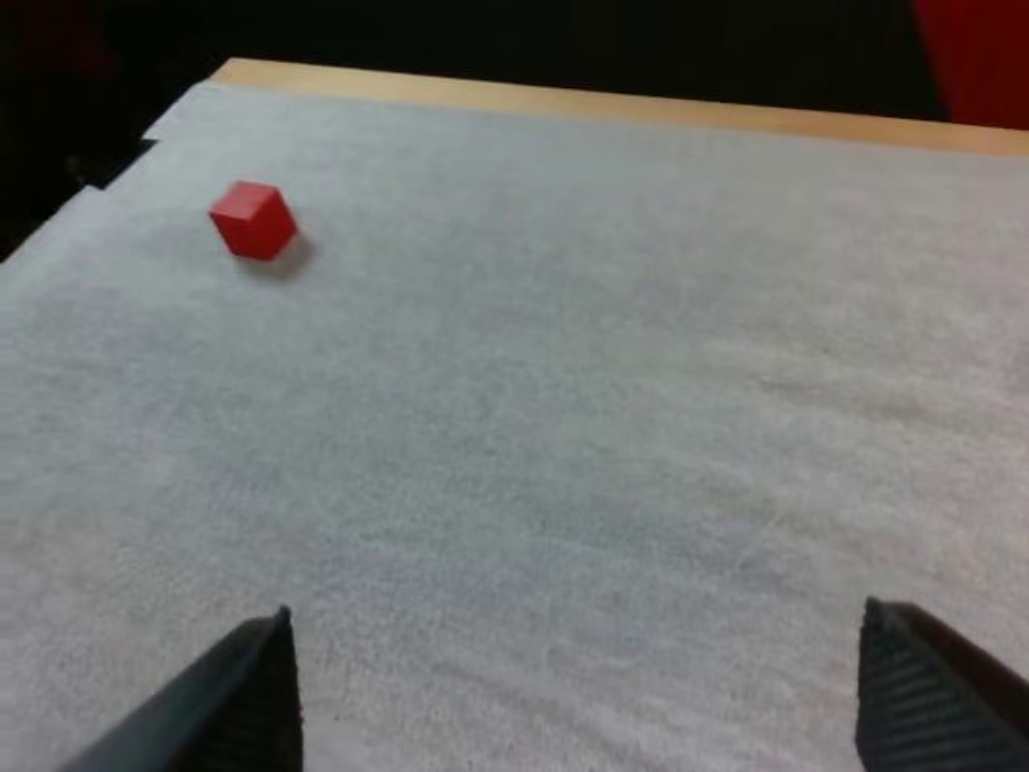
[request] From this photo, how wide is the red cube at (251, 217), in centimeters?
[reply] 5.5 centimeters
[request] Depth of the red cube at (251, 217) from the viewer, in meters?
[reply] 0.697 meters
